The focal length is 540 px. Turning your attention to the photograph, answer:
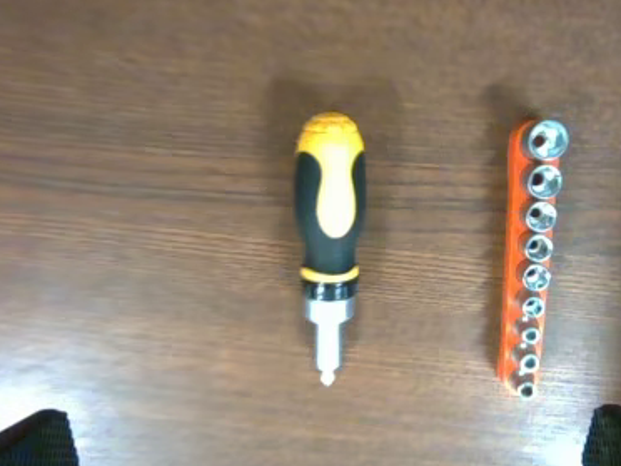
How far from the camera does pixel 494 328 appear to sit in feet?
0.810

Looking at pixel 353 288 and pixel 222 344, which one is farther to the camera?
pixel 222 344

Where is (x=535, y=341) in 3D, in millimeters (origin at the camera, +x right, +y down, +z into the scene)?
(96, 46, 227)

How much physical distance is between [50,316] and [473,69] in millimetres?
223

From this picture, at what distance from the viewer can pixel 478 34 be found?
0.227 metres

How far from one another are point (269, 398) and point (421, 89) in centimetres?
15.9

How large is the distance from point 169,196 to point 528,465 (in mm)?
214

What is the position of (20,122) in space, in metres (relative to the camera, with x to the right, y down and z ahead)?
(-0.128, -0.049, 0.246)

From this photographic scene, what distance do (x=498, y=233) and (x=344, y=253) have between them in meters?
0.073

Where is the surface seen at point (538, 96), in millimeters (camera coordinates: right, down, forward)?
(98, -59, 229)

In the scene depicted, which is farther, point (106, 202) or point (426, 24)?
point (106, 202)

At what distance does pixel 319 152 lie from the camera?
21.0 centimetres

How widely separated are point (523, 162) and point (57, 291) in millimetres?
218

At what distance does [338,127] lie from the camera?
0.690 ft

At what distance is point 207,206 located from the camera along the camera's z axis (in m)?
0.246

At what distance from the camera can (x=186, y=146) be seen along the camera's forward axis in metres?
0.243

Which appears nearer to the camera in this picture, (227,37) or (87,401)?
(227,37)

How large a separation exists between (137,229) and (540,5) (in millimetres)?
200

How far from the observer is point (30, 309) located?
0.260m

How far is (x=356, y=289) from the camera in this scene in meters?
0.230

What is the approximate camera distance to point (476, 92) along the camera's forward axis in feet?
0.757
